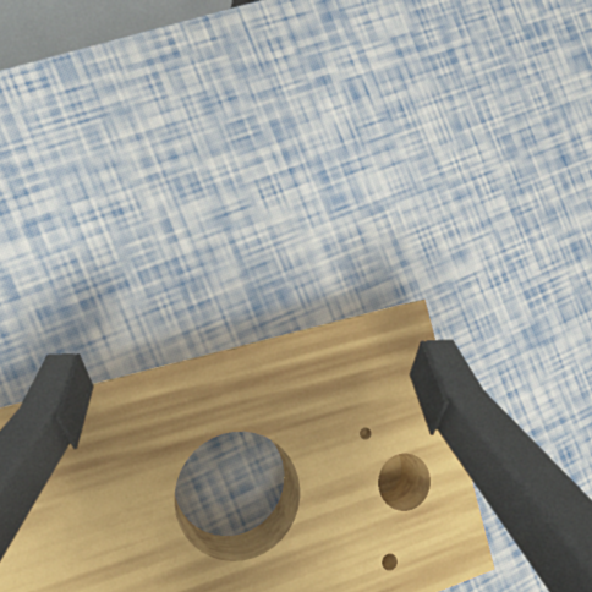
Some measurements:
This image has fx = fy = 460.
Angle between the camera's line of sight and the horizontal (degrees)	73
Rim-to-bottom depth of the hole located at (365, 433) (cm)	0.4
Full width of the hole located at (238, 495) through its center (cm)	4.6
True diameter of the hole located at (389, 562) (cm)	0.6
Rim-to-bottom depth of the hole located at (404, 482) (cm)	2.3
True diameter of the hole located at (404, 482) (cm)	2.2
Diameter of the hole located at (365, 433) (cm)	0.5
